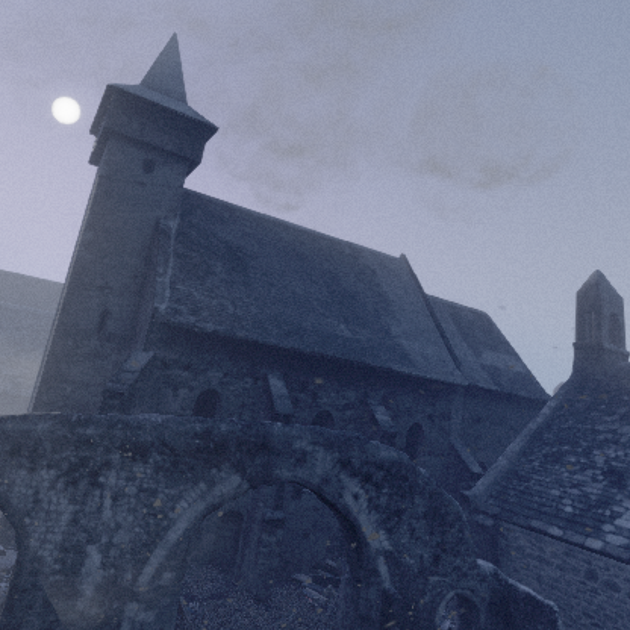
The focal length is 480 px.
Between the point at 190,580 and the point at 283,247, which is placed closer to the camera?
the point at 190,580

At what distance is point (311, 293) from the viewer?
64.7 feet

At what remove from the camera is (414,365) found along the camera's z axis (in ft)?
65.9

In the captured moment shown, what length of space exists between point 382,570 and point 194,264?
35.5 ft

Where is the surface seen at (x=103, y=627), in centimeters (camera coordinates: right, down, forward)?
(-419, 604, 1012)

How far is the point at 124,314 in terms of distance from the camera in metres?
16.6

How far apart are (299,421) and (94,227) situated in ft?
32.2

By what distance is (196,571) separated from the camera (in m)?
14.6

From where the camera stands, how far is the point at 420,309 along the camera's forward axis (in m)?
23.4

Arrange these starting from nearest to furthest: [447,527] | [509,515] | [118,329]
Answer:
[447,527], [118,329], [509,515]

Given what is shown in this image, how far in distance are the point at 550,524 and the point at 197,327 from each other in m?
12.6

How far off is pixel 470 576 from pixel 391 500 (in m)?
3.21

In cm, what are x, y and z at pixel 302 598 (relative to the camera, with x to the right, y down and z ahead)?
(-44, 780, 1471)

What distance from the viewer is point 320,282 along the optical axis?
2060 centimetres

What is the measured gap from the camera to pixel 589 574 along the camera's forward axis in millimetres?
15440

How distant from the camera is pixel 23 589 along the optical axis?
9.45 m

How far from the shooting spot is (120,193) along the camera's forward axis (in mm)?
16810

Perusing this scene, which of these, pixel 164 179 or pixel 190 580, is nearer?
pixel 190 580

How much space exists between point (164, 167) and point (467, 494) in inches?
646

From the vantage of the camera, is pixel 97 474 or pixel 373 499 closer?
pixel 97 474

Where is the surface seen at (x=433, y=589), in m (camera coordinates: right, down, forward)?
(2.98, 6.92, 13.74)

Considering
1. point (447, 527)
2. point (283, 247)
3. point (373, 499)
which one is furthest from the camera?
point (283, 247)

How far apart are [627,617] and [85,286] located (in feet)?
60.0
